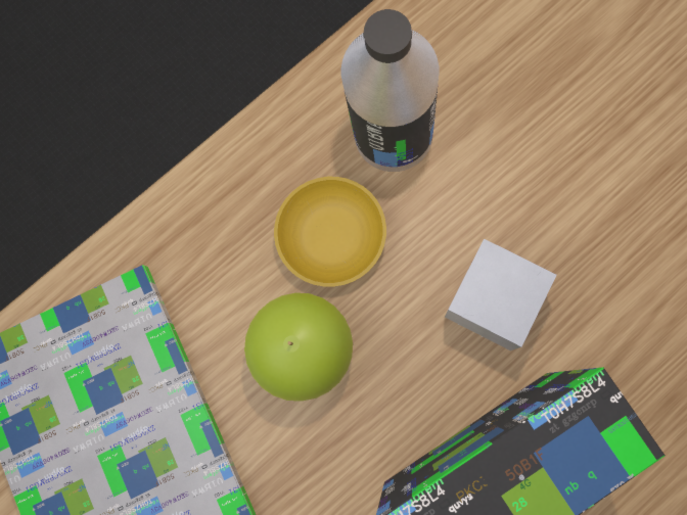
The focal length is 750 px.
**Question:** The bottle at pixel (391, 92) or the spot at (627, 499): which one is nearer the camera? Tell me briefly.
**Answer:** I'd say the bottle at pixel (391, 92).

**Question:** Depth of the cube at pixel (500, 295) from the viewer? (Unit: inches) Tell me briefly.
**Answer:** It's about 21.9 inches away.

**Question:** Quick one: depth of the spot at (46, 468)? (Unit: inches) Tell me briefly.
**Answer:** It's roughly 24.1 inches from the lens.

